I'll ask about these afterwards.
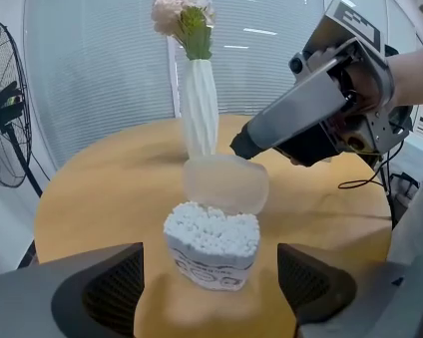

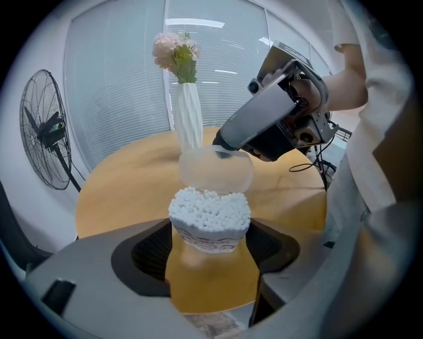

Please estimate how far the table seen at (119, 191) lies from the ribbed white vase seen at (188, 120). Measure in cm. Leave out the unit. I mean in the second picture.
24.1

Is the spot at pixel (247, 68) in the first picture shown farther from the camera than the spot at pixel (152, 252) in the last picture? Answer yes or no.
yes

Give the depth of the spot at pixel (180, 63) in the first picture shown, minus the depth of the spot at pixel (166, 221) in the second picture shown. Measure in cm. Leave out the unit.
69.9

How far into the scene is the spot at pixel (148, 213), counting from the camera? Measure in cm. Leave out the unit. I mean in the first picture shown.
21.0

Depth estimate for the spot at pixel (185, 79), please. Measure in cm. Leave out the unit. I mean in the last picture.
17.9

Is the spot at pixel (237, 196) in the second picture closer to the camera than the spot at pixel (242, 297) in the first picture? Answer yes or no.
yes

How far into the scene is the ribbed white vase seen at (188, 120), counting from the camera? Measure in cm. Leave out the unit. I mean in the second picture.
21.9

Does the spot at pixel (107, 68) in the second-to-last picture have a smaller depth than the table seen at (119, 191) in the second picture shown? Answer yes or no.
no

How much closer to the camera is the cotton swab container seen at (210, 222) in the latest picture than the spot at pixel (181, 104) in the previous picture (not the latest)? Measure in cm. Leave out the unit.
20.1

